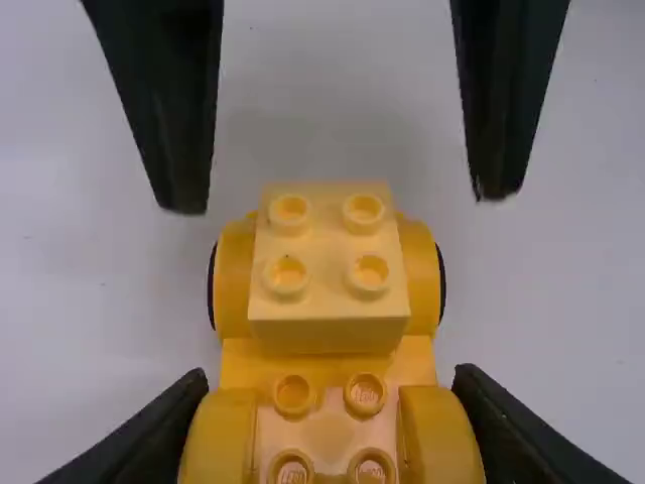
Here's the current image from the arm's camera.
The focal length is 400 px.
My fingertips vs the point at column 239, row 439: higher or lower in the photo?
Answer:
Higher
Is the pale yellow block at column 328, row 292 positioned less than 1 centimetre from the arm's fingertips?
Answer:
No
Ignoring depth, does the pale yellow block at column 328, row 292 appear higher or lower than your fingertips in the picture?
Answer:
Higher
